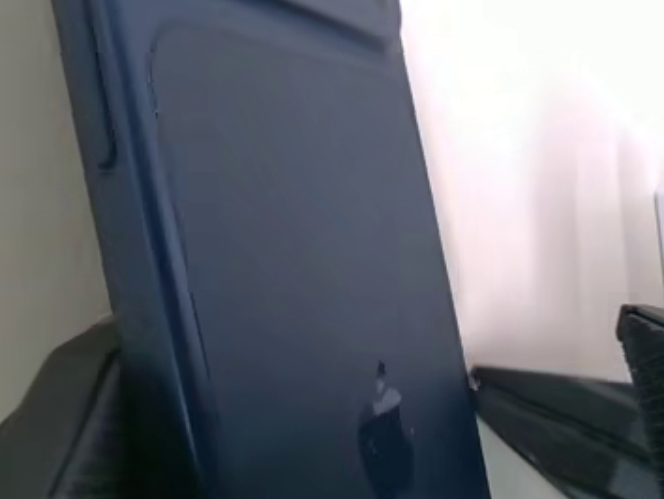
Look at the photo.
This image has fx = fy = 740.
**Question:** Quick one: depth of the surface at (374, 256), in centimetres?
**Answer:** 11.9

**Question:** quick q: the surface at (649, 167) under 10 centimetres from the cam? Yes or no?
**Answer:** no

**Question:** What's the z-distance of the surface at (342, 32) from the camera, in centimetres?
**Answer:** 12.1

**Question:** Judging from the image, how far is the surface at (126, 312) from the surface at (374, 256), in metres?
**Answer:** 0.050

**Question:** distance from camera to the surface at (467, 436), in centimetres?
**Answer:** 13.6

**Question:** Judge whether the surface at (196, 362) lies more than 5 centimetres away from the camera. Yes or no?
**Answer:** yes

